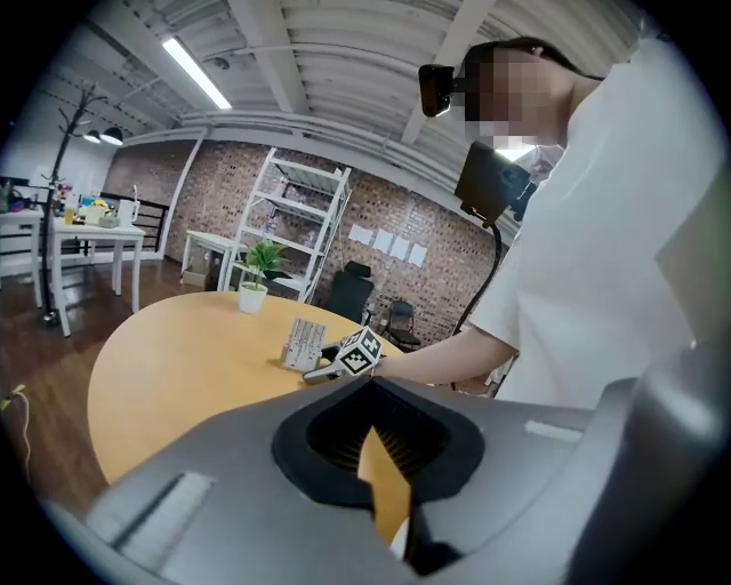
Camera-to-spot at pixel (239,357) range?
Approx. 0.38m
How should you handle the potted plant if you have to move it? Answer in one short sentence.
Grip it gently by the pot and keep it upright so the leaves aren't damaged and nothing spills.
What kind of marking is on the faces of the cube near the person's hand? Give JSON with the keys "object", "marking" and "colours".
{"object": "cube", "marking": "square fiducial-style patterns", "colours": ["black", "white"]}
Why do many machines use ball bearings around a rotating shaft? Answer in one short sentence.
They reduce friction so the shaft turns smoothly and wears less.
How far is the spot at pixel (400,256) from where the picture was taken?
Approx. 2.83m
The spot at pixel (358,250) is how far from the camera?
Approx. 2.73m
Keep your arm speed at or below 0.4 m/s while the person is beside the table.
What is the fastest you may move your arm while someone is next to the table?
0.4 m/s
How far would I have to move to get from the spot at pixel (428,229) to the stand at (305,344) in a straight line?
Approx. 2.91m
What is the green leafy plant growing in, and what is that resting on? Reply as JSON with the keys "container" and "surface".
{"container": "white pot", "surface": "round wooden-coloured table"}
